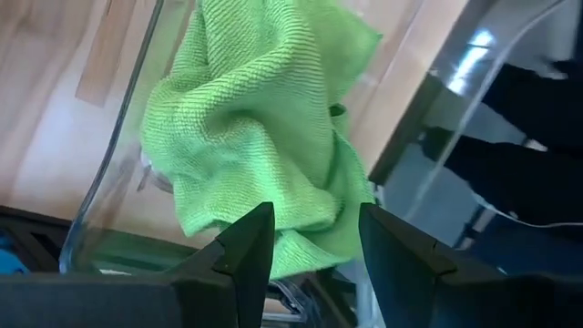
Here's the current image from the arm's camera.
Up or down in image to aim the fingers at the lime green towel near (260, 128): up
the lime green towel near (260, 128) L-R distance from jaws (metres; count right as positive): -0.027
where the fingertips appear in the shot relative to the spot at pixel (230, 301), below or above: above
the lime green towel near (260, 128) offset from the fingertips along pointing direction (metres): 0.049
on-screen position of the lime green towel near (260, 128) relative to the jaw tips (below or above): above
